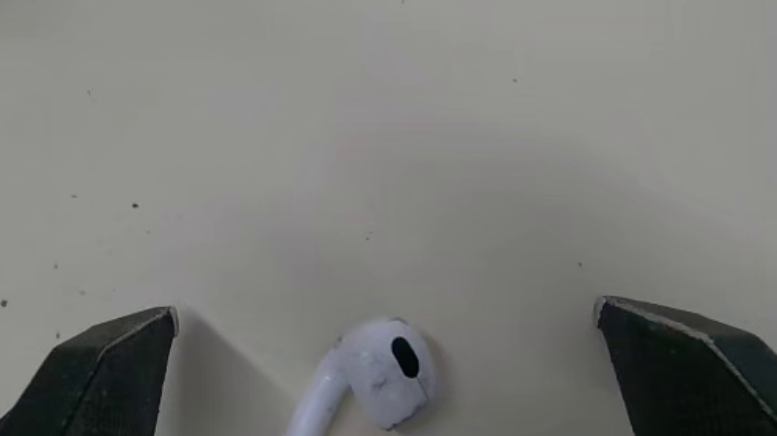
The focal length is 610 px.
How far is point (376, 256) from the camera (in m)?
0.110
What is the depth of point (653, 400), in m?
0.084
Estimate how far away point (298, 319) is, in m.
0.108
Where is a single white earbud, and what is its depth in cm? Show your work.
Pixel: (363, 382)
Edge pixels: (289, 420), (429, 350)
Span in pixels = sqrt((429 - 289)^2 + (420 - 350)^2) = 157 px
Real span ≈ 2.6 cm
Depth = focal length * real span / span in pixels = 610 * 2.6 / 157 = 10.1 cm
